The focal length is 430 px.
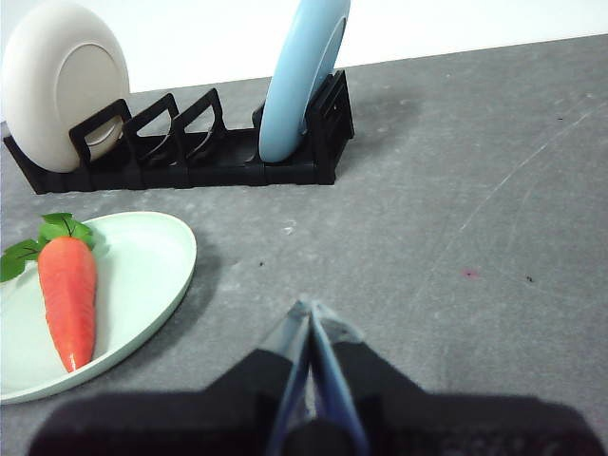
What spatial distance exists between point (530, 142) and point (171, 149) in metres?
0.408

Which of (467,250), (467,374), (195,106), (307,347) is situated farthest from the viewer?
(195,106)

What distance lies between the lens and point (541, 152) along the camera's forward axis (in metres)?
0.399

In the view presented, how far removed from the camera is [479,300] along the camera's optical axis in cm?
27.4

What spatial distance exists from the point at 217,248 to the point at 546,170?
296 millimetres

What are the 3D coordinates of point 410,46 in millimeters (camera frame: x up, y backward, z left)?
(293, -697, -161)

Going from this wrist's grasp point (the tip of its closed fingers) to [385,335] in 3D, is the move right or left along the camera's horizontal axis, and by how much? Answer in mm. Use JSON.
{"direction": "right", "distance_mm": 46}

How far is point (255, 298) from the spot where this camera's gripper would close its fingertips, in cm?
19.0

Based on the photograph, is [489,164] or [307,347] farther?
[489,164]

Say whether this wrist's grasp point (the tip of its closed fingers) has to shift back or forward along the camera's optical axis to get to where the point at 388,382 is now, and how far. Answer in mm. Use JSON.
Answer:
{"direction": "back", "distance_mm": 51}

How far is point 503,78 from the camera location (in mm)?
562

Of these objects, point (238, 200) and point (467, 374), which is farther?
point (238, 200)

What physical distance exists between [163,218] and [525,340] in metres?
0.303

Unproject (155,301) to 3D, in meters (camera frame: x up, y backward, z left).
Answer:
(-0.058, -0.330, 0.120)

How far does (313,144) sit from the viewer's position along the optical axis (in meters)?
0.419

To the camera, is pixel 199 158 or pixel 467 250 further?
pixel 199 158

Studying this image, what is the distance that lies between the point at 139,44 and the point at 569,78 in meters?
0.704

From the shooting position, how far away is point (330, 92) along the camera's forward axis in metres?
0.421

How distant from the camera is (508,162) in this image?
0.396 meters

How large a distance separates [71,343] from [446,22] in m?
0.660

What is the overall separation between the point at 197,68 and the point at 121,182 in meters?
0.378

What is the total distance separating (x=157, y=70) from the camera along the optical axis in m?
0.818

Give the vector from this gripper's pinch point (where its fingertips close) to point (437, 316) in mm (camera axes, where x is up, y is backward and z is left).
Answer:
(-31, -136, -79)

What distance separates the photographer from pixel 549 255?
0.962 ft

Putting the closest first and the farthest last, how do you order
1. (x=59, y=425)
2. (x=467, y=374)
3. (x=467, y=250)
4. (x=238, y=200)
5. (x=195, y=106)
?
1. (x=59, y=425)
2. (x=467, y=374)
3. (x=467, y=250)
4. (x=238, y=200)
5. (x=195, y=106)

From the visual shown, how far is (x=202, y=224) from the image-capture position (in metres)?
0.417

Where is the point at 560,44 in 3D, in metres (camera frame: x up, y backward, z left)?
(0.263, -0.618, -0.359)
